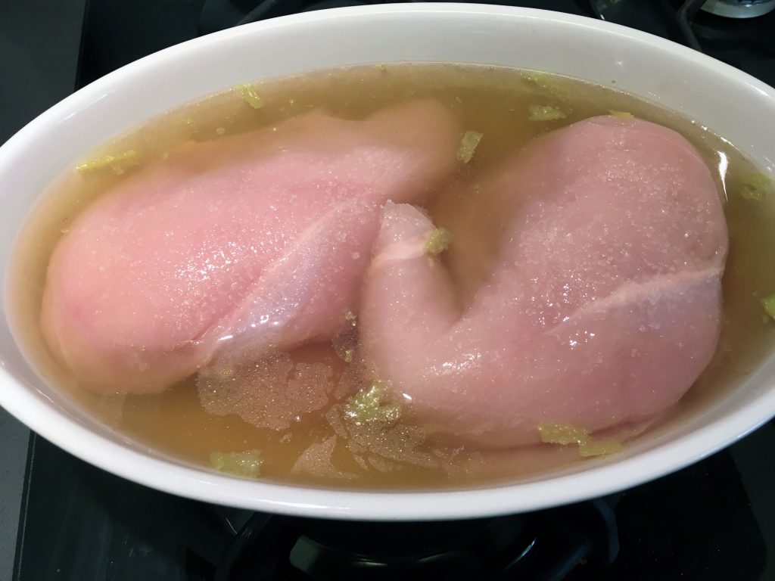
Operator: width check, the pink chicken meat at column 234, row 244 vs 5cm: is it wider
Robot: yep
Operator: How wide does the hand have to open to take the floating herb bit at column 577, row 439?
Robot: roughly 0.9cm
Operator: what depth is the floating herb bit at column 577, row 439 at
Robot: roughly 27.9cm
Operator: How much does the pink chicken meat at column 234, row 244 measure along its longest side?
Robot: roughly 17.5cm
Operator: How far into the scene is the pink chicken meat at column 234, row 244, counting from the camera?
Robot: roughly 29.7cm
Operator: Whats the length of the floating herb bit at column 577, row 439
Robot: roughly 3.0cm
